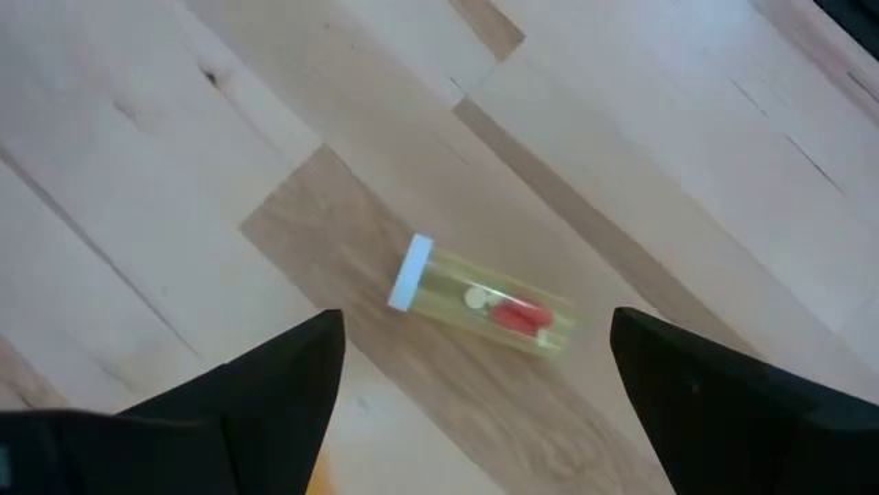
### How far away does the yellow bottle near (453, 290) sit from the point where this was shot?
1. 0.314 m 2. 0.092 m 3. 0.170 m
3.

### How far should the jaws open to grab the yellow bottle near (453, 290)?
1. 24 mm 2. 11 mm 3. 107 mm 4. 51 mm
1.

